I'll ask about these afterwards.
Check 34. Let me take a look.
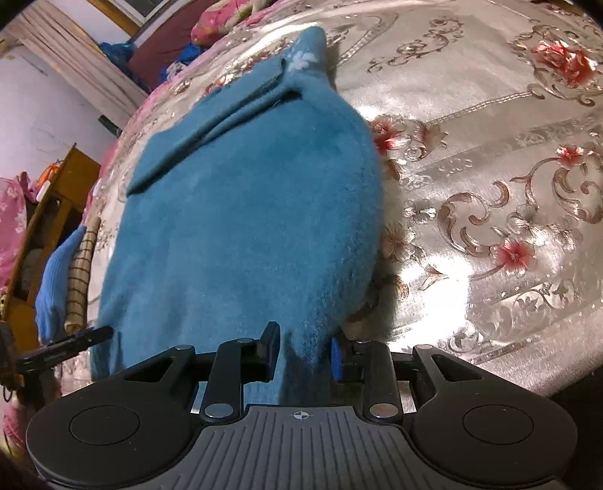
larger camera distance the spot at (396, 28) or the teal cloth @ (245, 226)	spot at (396, 28)
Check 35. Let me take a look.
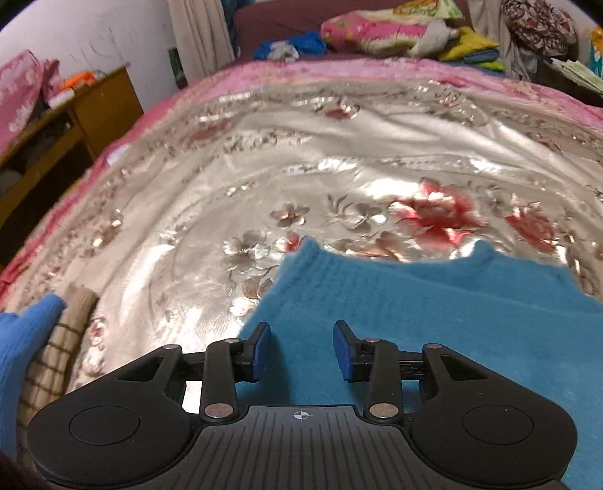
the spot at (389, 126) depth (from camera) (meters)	0.405
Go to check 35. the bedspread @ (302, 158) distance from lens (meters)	0.373
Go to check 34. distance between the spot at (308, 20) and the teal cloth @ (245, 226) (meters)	0.568
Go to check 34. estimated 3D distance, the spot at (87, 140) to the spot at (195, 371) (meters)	2.742
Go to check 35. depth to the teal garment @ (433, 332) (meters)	0.164
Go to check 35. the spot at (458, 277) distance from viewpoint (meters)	0.208
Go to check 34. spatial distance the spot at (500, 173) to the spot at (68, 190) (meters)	1.820
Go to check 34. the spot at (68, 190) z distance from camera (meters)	1.157
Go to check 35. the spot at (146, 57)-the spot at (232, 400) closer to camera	spot at (232, 400)
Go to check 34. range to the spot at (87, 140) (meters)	1.762
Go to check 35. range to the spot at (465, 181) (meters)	0.302
